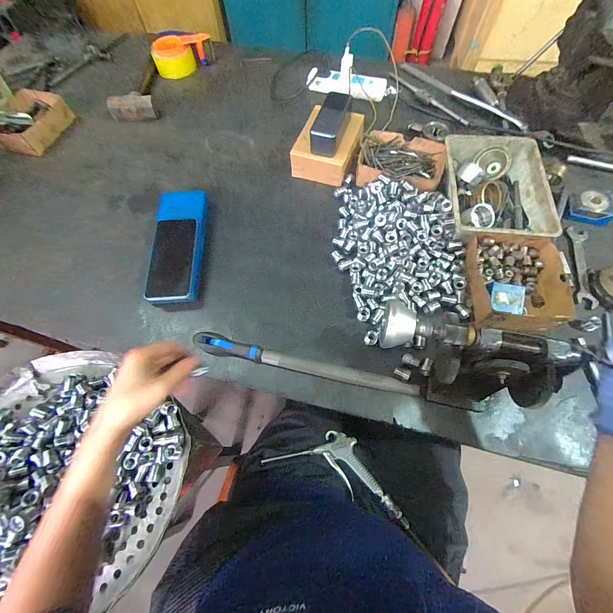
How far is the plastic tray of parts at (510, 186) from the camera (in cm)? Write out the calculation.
Edges: (447, 186), (550, 187)
Physical size ≈ 20.3 cm
Size in pixels = √((550 - 447)² + (187 - 186)²) = 103 px
Focal length ≈ 290 px
Depth = focal length · physical size / size in pixels = 290 · 20.3 / 103 = 57.2 cm
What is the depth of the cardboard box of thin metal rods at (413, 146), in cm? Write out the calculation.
Edges: (357, 157), (445, 165)
Physical size ≈ 18.8 cm
Size in pixels = √((445 - 357)² + (165 - 157)²) = 88 px
Depth = focal length · physical size / size in pixels = 290 · 18.8 / 88 = 62.0 cm
